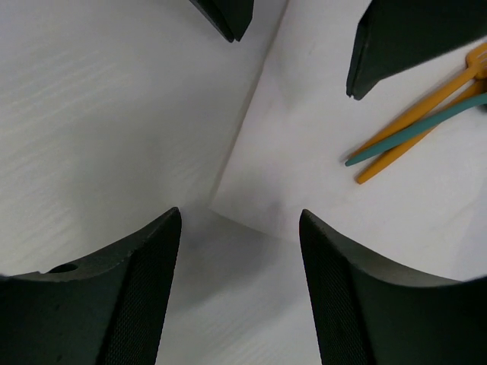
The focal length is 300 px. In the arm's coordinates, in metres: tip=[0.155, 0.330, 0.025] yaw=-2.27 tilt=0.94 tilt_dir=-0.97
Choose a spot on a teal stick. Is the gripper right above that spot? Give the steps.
Teal stick: pixel (409, 132)
Going straight down, the gripper lands at: (230, 215)
Offset right in the image ≈ 0.120 m
Offset up in the image ≈ 0.054 m
Image right, in the arm's axes = (cos(yaw), sin(yaw)) = (cos(-2.27), sin(-2.27)) = (-0.644, -0.765)
Image up, in the arm's axes = (-sin(yaw), cos(yaw)) = (0.765, -0.644)
Move = offset right × image right + offset up × image up = 0.120 × (-0.644, -0.765) + 0.054 × (0.765, -0.644) = (-0.036, -0.127) m
Target = tip + move = (0.155, 0.330) + (-0.036, -0.127) = (0.119, 0.203) m
Distance to move = √((-0.036)² + (-0.127)²) = 0.132 m
Lined up (within 0.02 m)? 0.132 ≥ 0.02, so no
